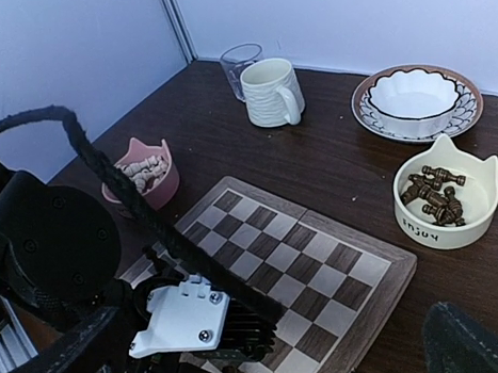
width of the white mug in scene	0.090 m
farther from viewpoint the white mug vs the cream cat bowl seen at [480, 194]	the white mug
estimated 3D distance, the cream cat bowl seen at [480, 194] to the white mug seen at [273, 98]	0.342 m
